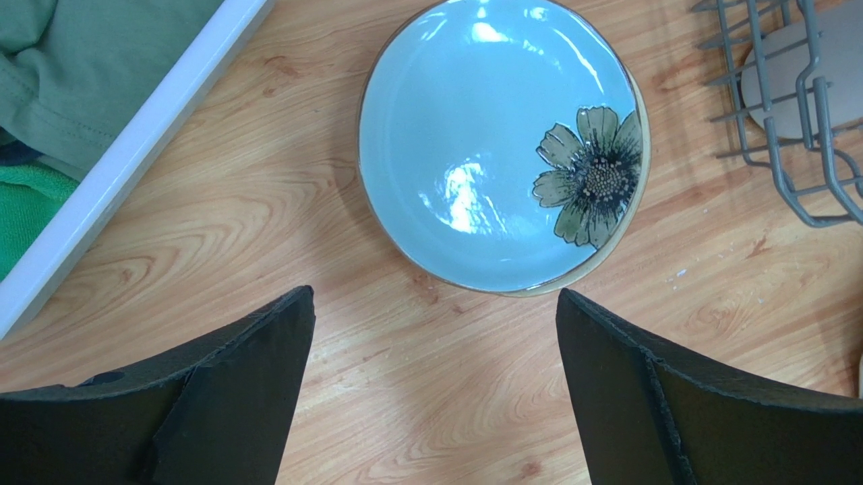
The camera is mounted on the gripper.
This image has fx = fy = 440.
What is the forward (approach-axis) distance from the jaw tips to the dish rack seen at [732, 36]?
About 27.4 cm.
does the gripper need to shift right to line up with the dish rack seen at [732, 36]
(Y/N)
Y.
